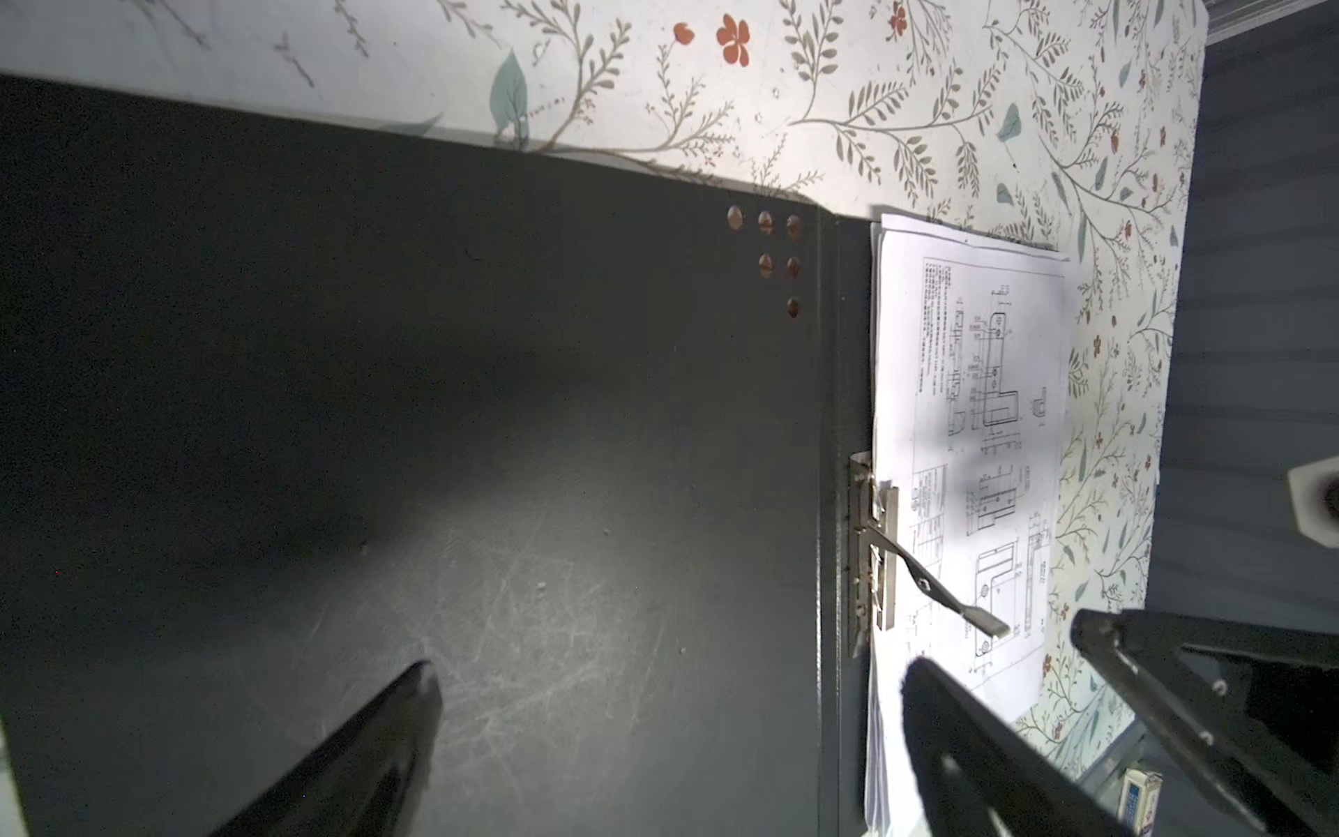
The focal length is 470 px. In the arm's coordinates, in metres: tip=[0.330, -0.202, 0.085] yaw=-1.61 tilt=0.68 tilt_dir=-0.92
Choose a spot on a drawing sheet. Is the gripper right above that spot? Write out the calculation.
Drawing sheet: pixel (973, 298)
Where the gripper would land: (556, 579)
Error right in the image ≈ 0.241 m
Error up in the image ≈ 0.105 m
Image right, in the arm's axes = (cos(yaw), sin(yaw)) = (cos(-1.61), sin(-1.61)) = (-0.039, -0.999)
Image up, in the arm's axes = (-sin(yaw), cos(yaw)) = (0.999, -0.039)
Move = error right · image right + error up · image up = 0.241 · (-0.039, -0.999) + 0.105 · (0.999, -0.039) = (0.095, -0.245) m
Target = tip + move = (0.330, -0.202) + (0.095, -0.245) = (0.425, -0.447) m
Length of the move = √(0.095² + (-0.245)²) = 0.263 m
Lined up (within 0.02 m)? 0.263 ≥ 0.02, so no
